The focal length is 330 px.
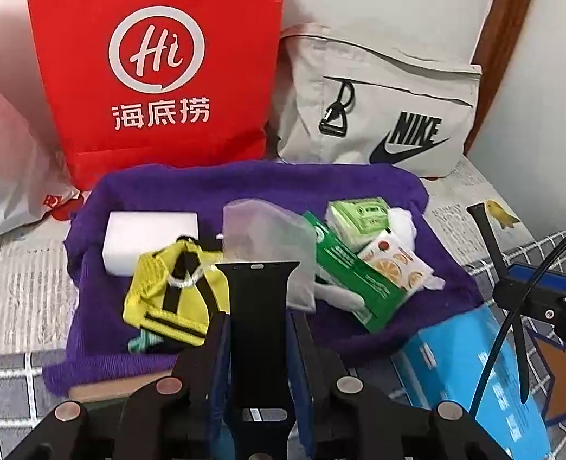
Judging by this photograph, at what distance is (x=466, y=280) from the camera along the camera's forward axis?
0.28 metres

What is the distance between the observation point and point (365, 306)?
272 millimetres

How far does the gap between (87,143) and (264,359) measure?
29.2 cm

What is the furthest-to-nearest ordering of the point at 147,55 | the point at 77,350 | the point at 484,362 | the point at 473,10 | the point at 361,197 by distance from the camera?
1. the point at 473,10
2. the point at 361,197
3. the point at 147,55
4. the point at 484,362
5. the point at 77,350

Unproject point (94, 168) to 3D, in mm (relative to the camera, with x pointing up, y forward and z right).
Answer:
(67, 312, -200)

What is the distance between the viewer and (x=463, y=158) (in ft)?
1.79

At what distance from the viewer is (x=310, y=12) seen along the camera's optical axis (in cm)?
39.7

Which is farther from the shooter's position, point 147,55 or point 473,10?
point 473,10

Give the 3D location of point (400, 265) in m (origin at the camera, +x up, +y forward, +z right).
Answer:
(-0.033, 0.300, 0.111)

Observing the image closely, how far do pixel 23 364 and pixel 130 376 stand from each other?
11.0 centimetres

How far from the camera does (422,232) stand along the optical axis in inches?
13.15

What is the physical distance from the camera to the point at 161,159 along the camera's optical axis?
0.33 meters

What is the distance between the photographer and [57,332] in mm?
220

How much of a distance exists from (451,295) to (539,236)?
1.451ft

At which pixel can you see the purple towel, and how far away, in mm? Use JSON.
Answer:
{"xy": [377, 186], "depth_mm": 380}

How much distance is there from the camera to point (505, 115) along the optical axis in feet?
1.83

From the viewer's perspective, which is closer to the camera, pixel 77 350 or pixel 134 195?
pixel 77 350

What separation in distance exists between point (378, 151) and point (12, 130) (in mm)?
399
